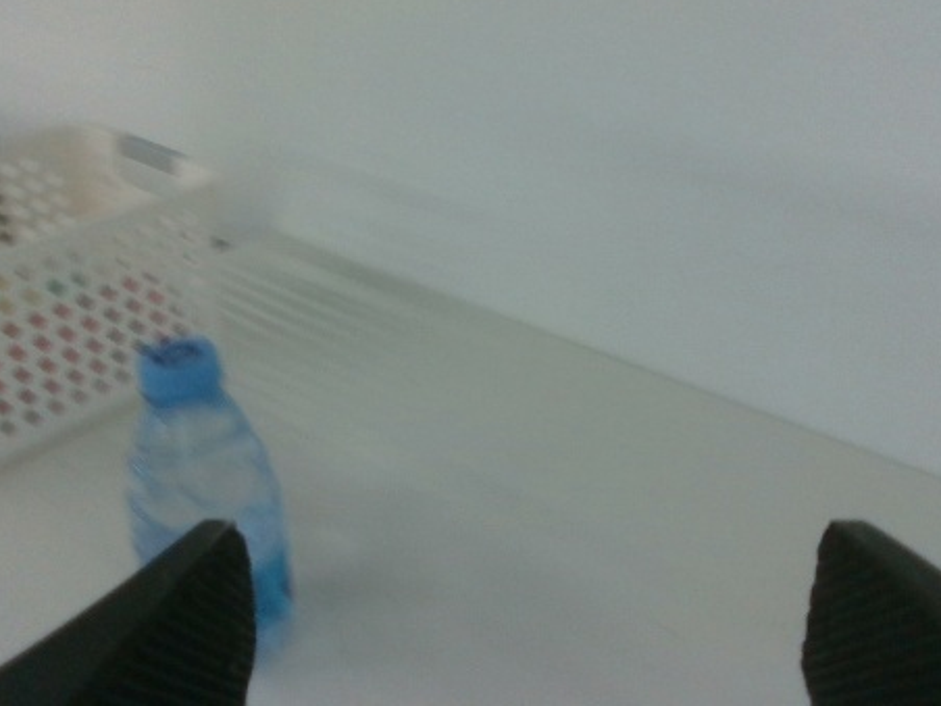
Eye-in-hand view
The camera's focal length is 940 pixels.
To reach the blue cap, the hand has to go left.
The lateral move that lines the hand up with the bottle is 5.1 inches to the left.
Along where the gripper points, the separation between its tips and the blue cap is 9.8 inches.
